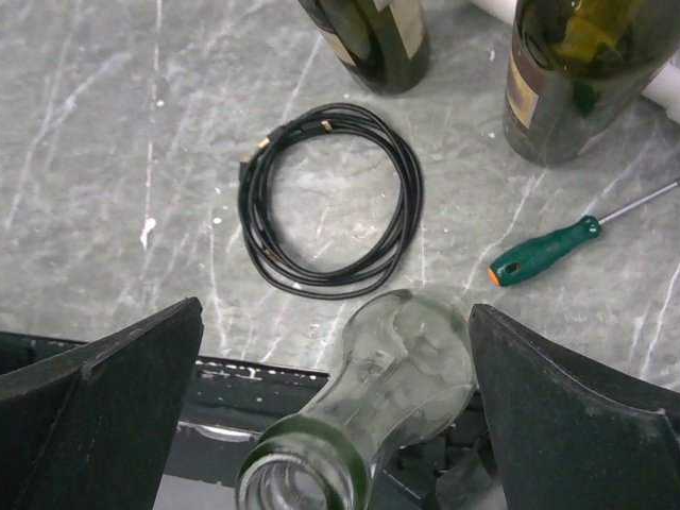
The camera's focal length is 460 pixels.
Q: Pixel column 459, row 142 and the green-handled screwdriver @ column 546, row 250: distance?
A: 0.115 m
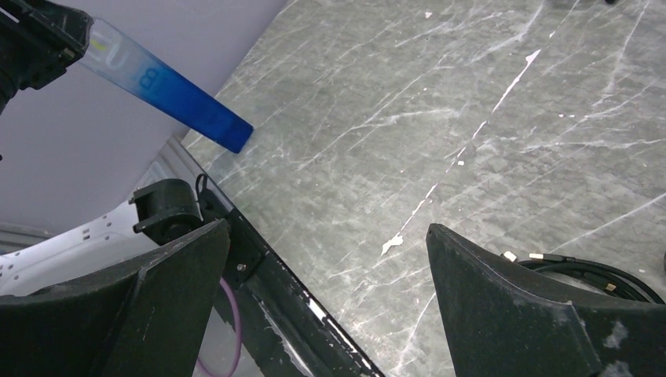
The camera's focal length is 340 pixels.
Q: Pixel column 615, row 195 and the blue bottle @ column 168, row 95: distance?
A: 0.568 m
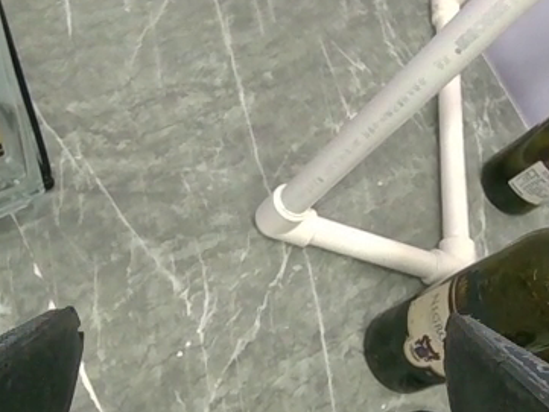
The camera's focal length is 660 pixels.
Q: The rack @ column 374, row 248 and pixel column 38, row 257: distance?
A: 0.277 m
